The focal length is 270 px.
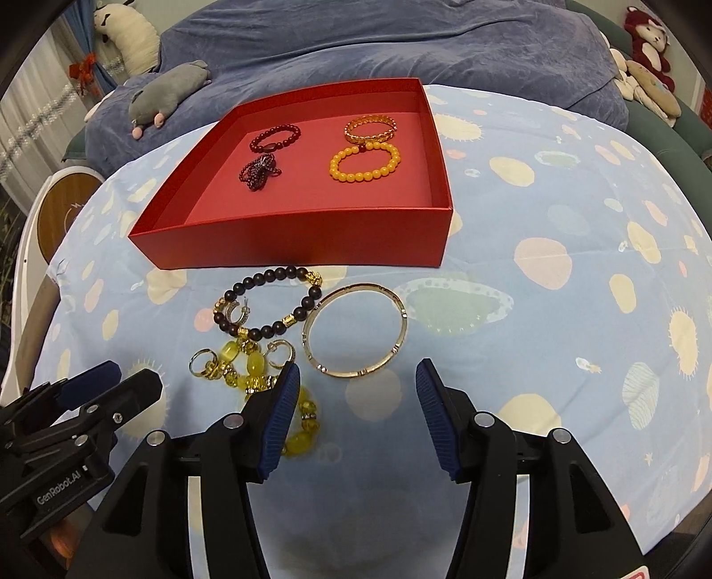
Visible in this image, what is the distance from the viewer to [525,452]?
65 millimetres

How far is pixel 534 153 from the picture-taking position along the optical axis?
22.2cm

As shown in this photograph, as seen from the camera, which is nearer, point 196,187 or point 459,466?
point 459,466

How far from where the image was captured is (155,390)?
11.3 centimetres

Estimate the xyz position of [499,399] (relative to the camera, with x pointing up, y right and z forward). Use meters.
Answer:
(-0.053, 0.075, 0.126)

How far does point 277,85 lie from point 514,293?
88.2cm

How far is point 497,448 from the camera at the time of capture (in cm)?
6.2

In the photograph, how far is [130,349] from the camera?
0.570 feet

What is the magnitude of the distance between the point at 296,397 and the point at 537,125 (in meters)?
0.404

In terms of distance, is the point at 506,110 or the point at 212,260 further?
the point at 506,110

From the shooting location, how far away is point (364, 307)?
163 millimetres

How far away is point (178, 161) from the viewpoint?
1.084 feet

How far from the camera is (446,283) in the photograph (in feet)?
0.535

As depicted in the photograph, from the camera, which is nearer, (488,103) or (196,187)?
(196,187)

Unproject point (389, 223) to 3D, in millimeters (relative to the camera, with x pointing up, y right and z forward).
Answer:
(39, 16, 138)

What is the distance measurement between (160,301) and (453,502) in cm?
25.1

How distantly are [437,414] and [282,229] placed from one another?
0.407 feet
